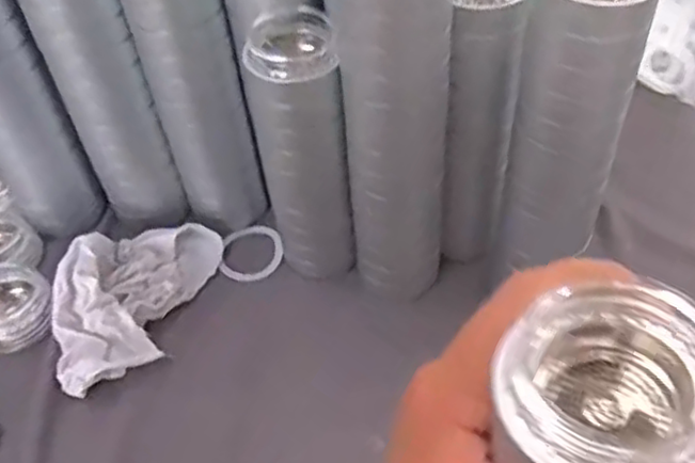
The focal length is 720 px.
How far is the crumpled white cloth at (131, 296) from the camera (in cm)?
54.5
